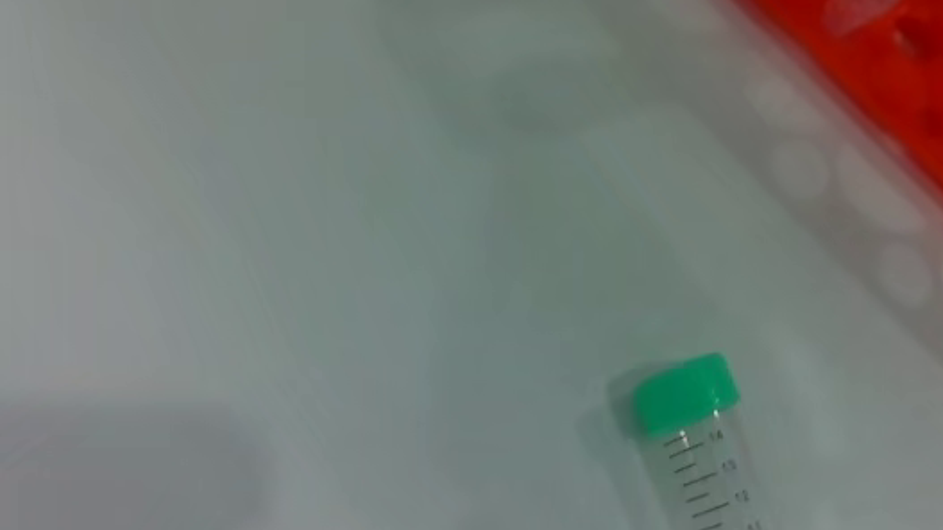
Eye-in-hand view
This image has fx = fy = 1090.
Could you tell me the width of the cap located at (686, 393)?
12 mm

